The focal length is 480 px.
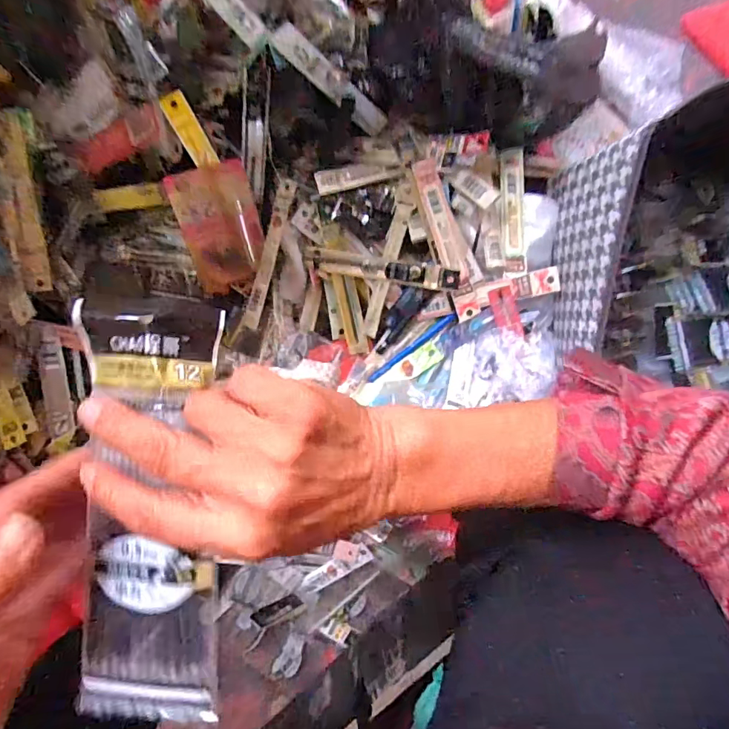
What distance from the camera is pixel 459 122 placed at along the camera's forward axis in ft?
1.734

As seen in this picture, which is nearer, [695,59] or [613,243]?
[613,243]

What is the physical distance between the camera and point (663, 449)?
0.709ft

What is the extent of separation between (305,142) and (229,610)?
569 mm

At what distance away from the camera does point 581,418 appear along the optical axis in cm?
22.5

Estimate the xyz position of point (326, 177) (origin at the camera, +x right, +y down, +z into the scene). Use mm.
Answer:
(-43, -209, 539)

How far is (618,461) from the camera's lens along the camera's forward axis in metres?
0.218

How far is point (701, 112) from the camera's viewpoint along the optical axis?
56.4 cm

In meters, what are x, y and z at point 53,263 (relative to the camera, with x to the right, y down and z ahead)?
(-0.344, -0.112, 0.536)

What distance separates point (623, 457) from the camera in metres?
0.218

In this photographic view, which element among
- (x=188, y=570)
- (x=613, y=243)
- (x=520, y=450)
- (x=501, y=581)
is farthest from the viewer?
(x=613, y=243)

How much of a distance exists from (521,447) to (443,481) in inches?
1.56

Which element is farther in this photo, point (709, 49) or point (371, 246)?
point (709, 49)

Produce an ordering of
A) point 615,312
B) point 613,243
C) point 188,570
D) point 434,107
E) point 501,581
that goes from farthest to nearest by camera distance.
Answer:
point 615,312 → point 434,107 → point 613,243 → point 501,581 → point 188,570

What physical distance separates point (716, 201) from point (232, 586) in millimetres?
750

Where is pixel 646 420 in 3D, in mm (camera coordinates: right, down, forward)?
(129, 26, 221)

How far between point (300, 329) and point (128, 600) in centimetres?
40.4

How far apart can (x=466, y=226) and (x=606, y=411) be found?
358mm

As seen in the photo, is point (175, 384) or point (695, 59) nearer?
point (175, 384)

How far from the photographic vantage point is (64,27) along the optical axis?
0.471 m

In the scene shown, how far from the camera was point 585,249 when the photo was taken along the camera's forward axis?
0.483 m

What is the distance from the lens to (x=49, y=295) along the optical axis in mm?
531

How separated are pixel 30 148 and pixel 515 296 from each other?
0.547 metres
